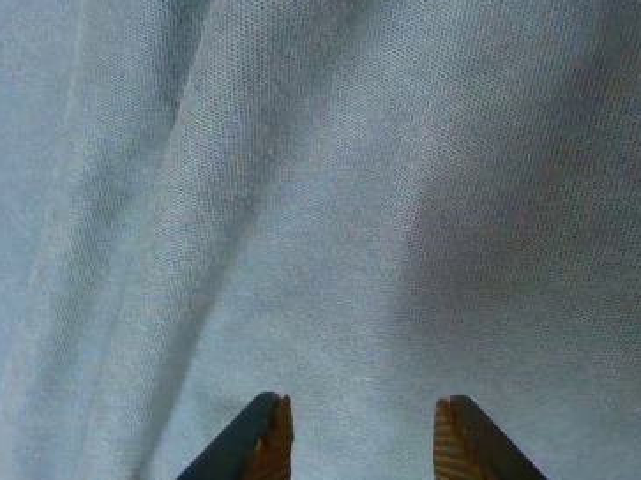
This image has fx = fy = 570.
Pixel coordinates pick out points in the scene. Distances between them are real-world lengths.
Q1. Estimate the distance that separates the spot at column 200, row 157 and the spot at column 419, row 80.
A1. About 0.074 metres

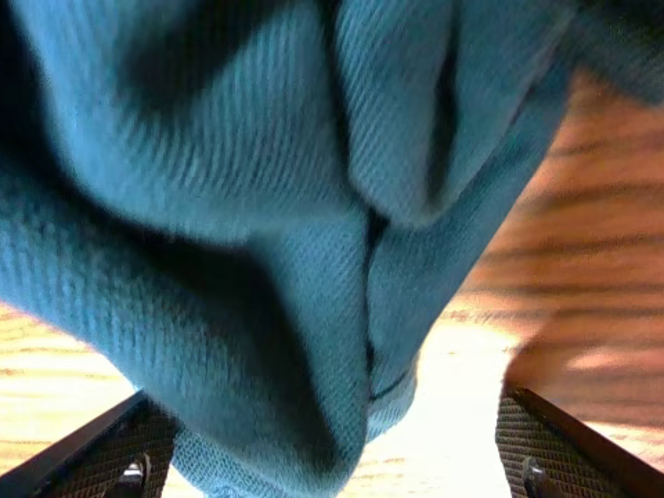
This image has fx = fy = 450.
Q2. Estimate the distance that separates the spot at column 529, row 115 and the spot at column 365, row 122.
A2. About 0.030 metres

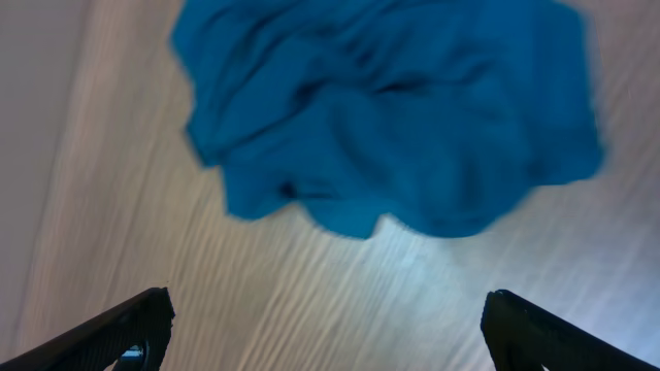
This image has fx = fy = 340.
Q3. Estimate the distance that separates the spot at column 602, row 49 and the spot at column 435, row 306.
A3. About 0.212 metres

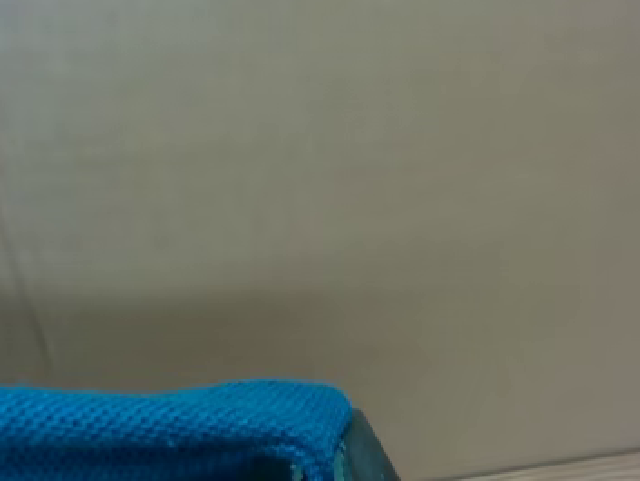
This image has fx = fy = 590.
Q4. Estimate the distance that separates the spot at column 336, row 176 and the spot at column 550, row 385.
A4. About 0.298 metres

